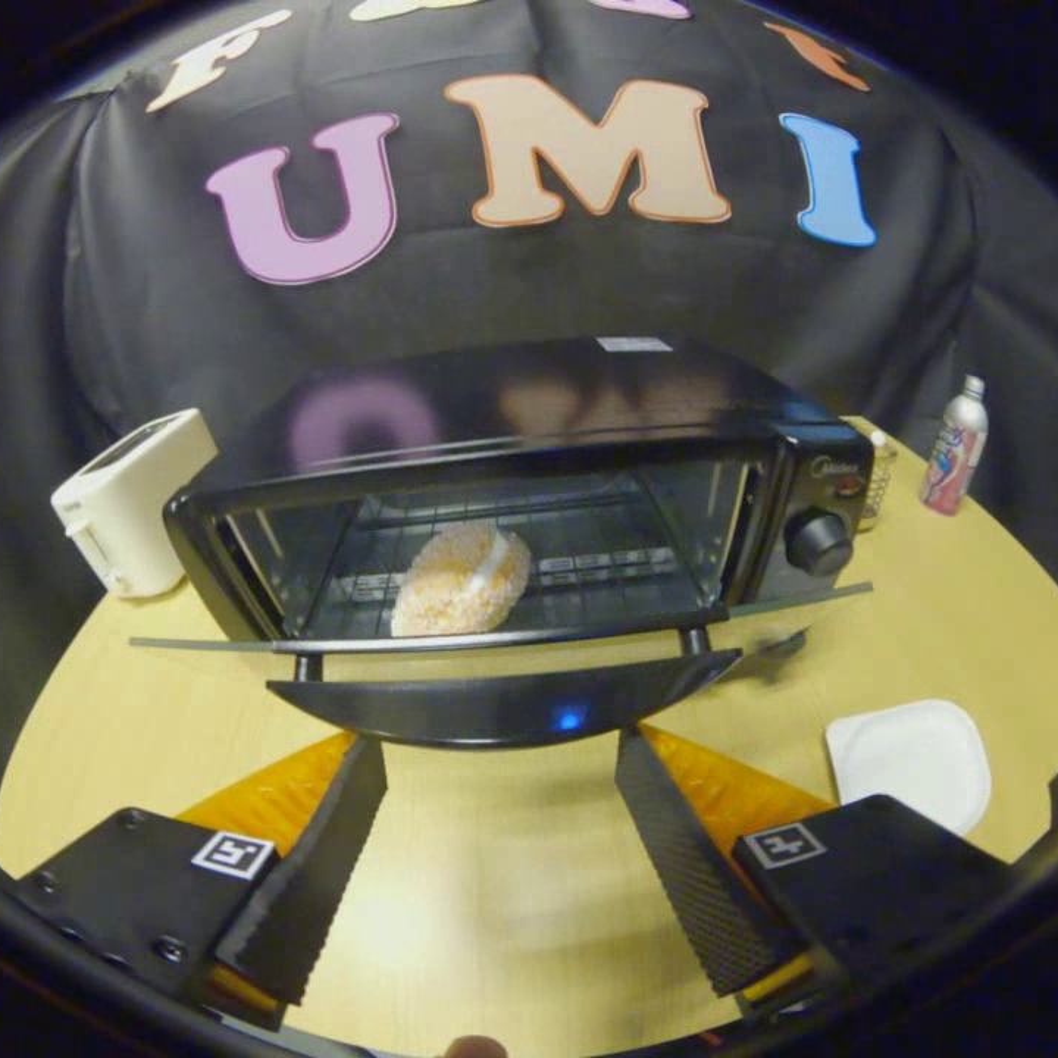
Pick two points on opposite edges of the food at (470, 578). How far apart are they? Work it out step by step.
Actual size: about 6.0 cm
Edges: (401, 578), (528, 578)
Apparent size = 528 - 401 = 127 px
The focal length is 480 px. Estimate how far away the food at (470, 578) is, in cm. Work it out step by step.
Distance = focal length * actual size / apparent size = 480 * 6.0 / 127 = 22.7 cm
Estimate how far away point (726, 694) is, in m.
0.28
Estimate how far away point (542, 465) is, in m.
0.17
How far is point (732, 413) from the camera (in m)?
0.19
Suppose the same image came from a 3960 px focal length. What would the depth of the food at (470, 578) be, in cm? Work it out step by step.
Distance = focal length * actual size / apparent size = 3960 * 6.0 / 127 = 187.1 cm
